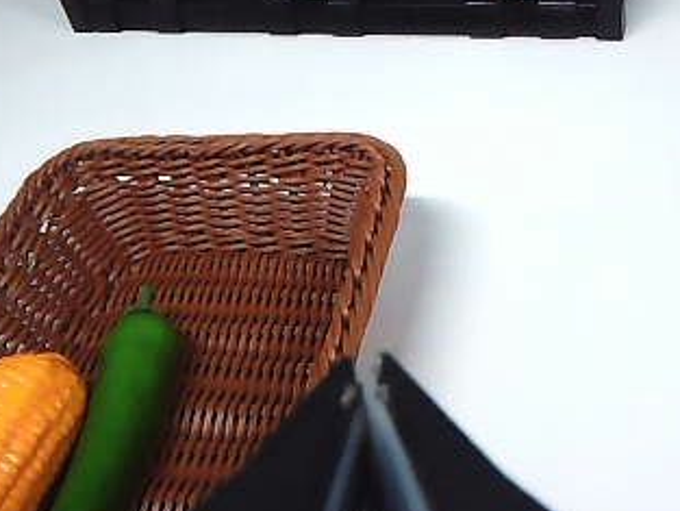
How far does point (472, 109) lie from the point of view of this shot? 56.5 cm
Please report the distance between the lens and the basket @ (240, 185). 48.0 cm
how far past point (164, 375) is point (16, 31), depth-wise 33.2 cm
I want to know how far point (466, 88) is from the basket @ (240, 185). 17.4 cm
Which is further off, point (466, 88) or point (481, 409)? Point (466, 88)
